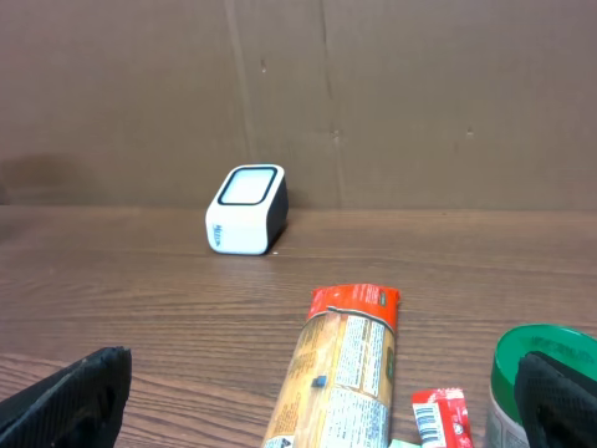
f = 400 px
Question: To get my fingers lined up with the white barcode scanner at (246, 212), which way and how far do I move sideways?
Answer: left by 0.104 m

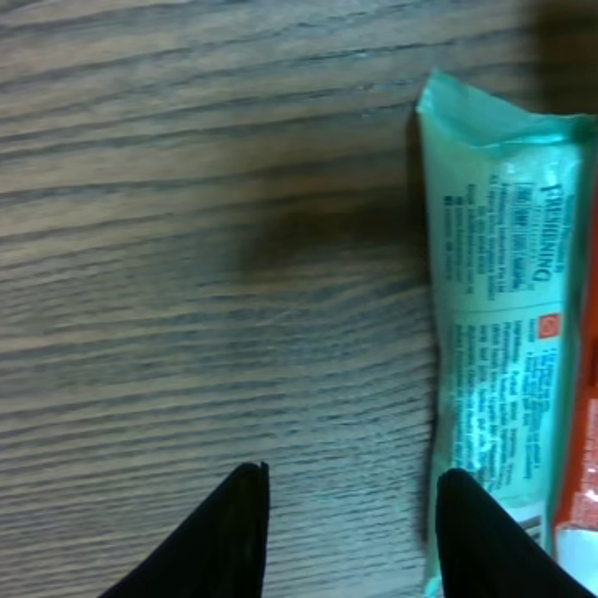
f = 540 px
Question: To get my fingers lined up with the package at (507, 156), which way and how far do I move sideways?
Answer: right by 0.028 m

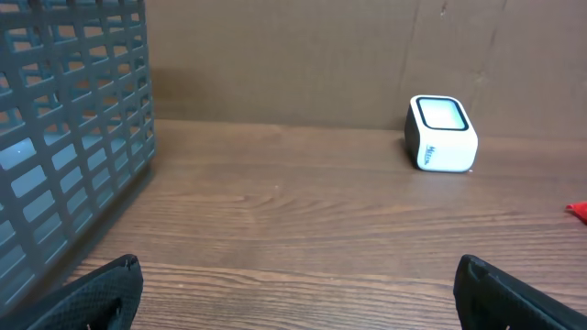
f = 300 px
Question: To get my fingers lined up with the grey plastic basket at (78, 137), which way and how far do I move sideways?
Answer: left by 0.186 m

